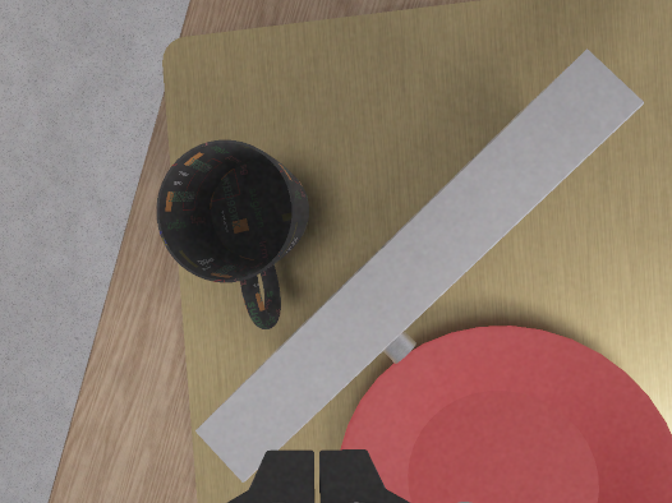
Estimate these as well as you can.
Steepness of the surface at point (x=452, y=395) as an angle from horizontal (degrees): 20
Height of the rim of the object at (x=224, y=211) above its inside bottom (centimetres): 7.6
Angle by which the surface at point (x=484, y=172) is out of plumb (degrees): 90
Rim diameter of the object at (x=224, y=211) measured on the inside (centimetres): 7.2
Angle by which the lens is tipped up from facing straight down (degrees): 8
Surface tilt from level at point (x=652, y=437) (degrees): 25
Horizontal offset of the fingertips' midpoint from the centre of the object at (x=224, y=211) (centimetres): 9.7
